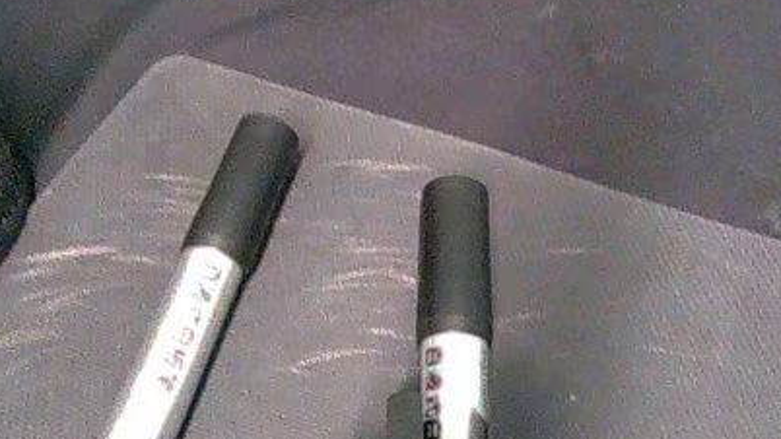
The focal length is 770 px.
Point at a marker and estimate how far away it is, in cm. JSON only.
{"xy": [232, 226], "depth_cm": 20.6}
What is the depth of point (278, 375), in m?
0.20
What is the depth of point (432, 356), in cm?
15.8
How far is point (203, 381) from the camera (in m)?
0.20
